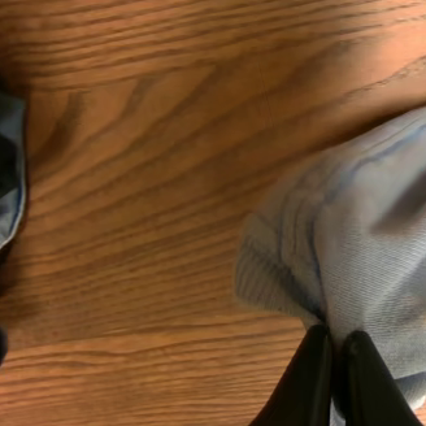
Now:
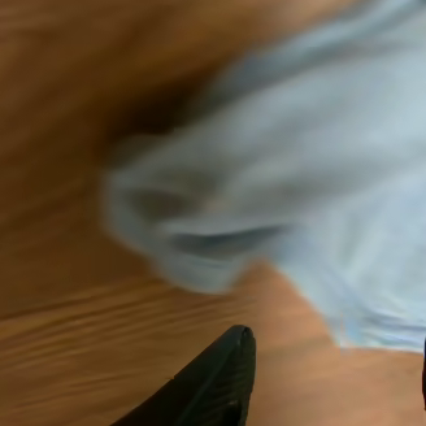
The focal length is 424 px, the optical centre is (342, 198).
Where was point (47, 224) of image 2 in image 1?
[193, 247]
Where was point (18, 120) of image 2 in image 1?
[187, 146]
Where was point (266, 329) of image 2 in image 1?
hidden
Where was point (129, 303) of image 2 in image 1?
[254, 335]
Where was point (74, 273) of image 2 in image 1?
[209, 298]
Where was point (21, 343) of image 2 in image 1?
[149, 357]
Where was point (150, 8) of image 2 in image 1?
[330, 46]
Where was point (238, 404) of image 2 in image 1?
on the gripper
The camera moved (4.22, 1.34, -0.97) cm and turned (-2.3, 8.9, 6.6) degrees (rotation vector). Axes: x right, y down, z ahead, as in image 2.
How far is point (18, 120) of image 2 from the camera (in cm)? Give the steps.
Match in image 1: (187, 146)
Lens distortion: too large to triangulate
Depth by eye ≈ 18.1 cm
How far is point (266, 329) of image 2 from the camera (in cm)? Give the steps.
Match in image 1: hidden, so can't triangulate
Depth by eye ≈ 24.5 cm
